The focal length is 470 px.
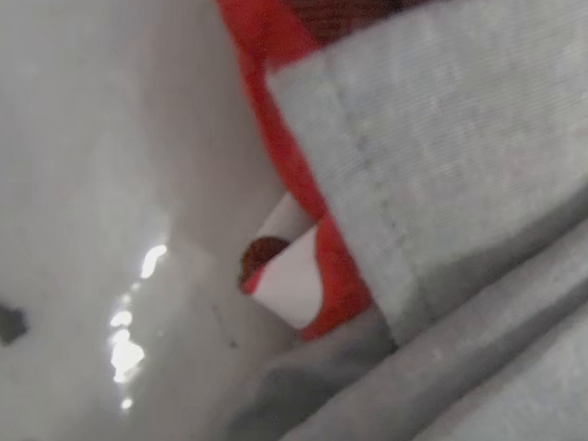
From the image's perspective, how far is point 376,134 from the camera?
0.051m

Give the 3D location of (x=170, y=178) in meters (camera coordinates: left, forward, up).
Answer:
(0.015, 0.067, 0.005)

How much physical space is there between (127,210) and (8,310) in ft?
0.052

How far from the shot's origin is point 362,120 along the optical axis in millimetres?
50

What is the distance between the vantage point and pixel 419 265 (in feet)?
0.190

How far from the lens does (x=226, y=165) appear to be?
0.070m

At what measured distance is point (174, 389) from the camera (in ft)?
0.241

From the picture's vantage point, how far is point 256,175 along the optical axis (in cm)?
7.2

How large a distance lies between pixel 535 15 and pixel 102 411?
7.0cm

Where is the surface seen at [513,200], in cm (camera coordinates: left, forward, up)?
(-2.7, 5.5, 0.3)

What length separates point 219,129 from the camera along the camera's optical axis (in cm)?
6.9

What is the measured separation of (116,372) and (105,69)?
1.40 inches

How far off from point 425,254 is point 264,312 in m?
0.031

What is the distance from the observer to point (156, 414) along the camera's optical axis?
0.073 metres

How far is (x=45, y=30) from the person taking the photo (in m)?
0.059

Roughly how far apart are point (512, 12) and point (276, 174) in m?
0.039

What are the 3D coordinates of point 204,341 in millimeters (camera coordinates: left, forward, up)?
(12, 74, -17)

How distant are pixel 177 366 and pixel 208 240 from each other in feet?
0.058
